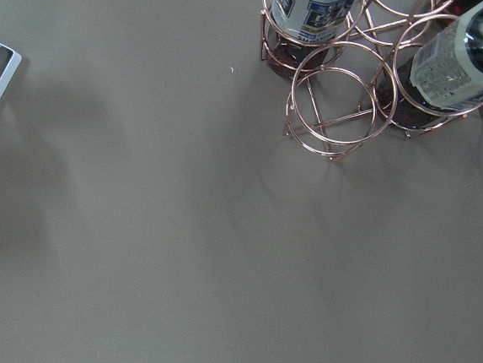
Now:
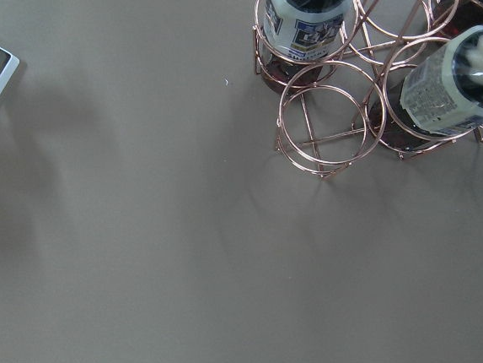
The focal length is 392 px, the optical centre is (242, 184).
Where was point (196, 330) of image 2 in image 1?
[215, 316]
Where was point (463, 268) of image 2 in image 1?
[473, 243]
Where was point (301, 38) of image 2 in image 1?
[313, 19]
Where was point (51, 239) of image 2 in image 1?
[65, 234]
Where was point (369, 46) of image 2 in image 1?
[372, 27]
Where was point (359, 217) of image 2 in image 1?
[370, 197]
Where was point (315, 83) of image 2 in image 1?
[322, 66]
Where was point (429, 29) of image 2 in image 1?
[433, 7]
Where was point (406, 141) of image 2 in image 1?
[414, 120]
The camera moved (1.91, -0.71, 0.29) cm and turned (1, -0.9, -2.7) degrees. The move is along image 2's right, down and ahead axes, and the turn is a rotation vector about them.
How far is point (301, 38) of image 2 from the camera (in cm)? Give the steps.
Same point in image 1: (313, 19)
Lens distortion: small
With the camera's turn undone = (313, 19) rotated by (-1, 0.9, 2.7) degrees = (326, 30)
Parallax in x = 326 - 301 = 25 px
Pixels from centre = 326 - 242 = 84 px
Depth = (focal length · move right - pixels from centre · move ahead) / parallax = (392 · 1.91 - 84 · 0.29) / 25 = (748.72 - 24.36) / 25 = 724.36 / 25 = 29.0 cm
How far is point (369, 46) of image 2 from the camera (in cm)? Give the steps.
Same point in image 1: (372, 27)
Lens distortion: small
With the camera's turn undone = (372, 27) rotated by (-1, 0.9, 2.7) degrees = (385, 40)
Parallax in x = 385 - 369 = 16 px
Pixels from centre = 385 - 242 = 143 px
Depth = (focal length · move right - pixels from centre · move ahead) / parallax = (392 · 1.91 - 143 · 0.29) / 16 = (748.72 - 41.47) / 16 = 707.25 / 16 = 44.2 cm
